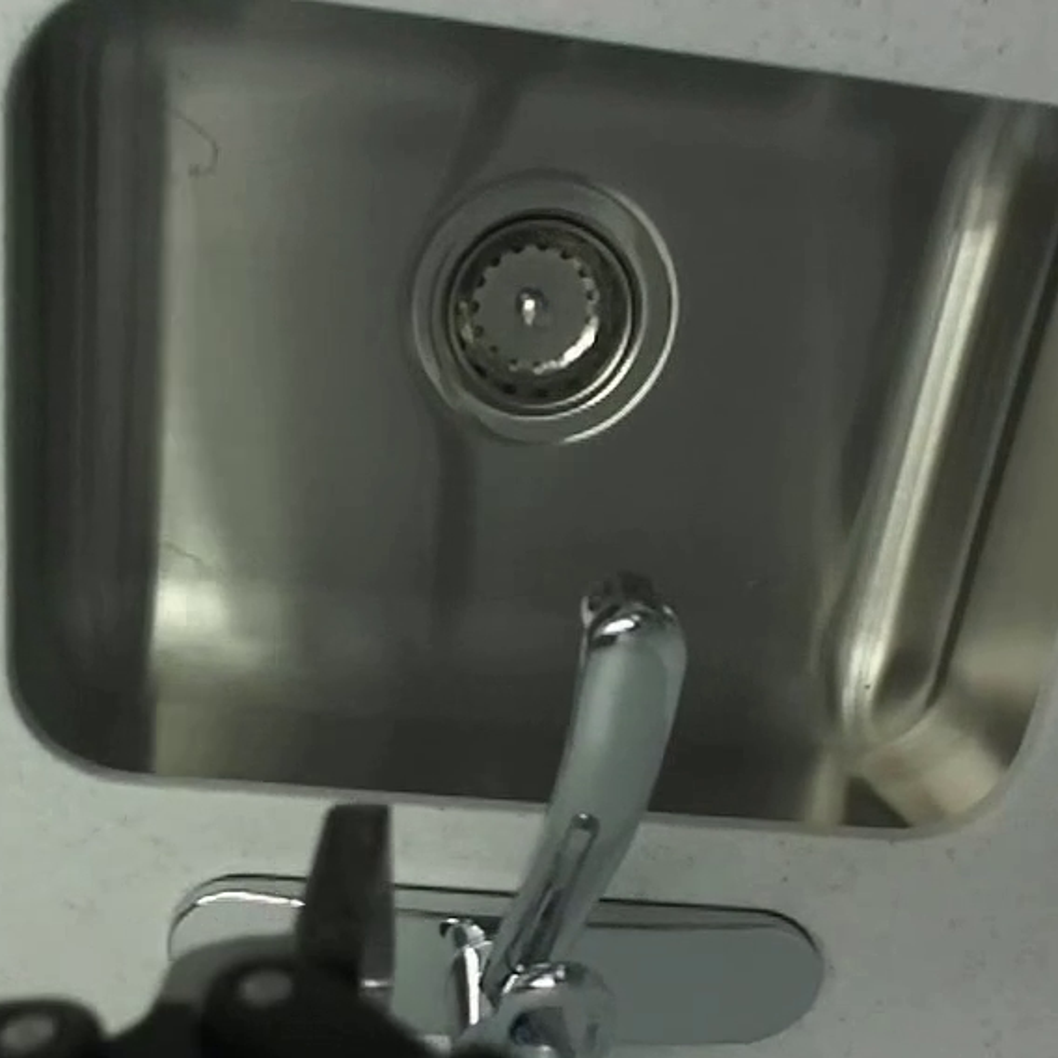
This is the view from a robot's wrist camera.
Looking at the picture, what's the actual width of the drain strainer @ (x=546, y=282) (inches)? A rough figure will do. Reply in plain English.
Answer: The drain strainer @ (x=546, y=282) has a width of 5 in.
What's the camera depth reading for the drain strainer @ (x=546, y=282) (inches)? A rough figure will do. Reply in plain English.
Answer: Relative to the camera, the drain strainer @ (x=546, y=282) sits at a depth of 24 in.
